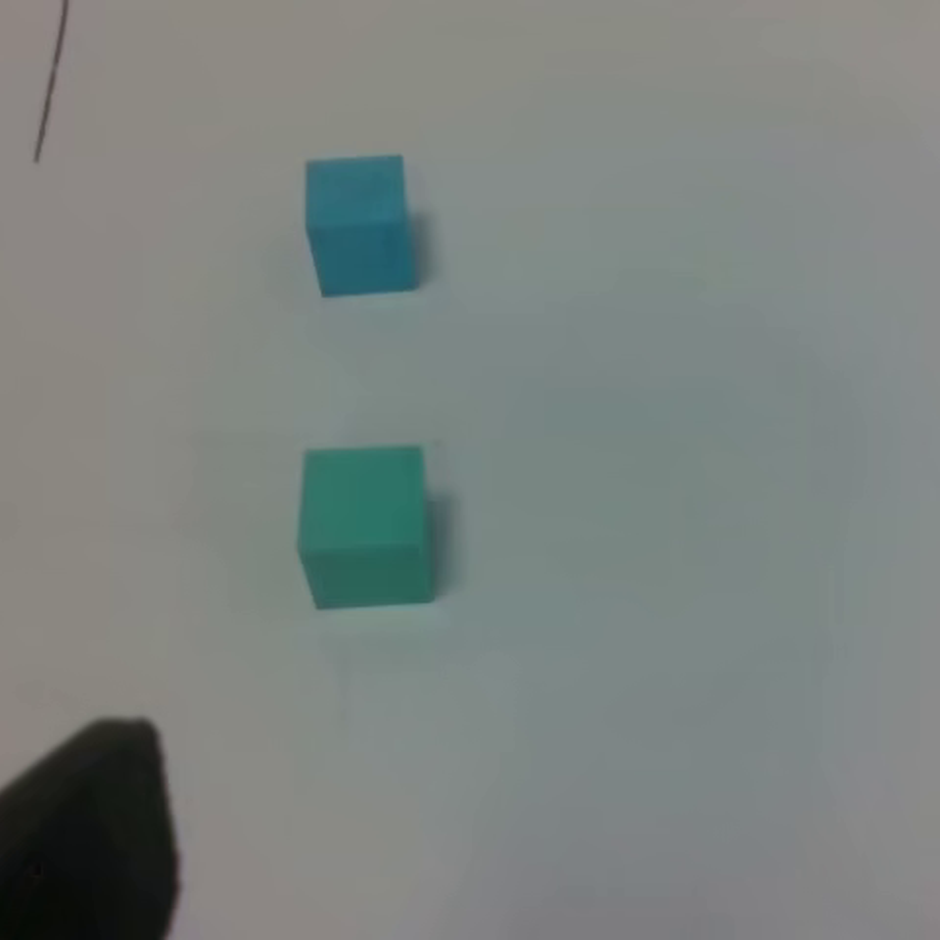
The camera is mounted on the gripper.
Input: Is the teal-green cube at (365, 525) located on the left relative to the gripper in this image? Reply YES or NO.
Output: YES
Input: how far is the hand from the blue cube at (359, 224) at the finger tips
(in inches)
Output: 15.1
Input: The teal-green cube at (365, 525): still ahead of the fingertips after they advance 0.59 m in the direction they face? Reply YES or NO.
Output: NO
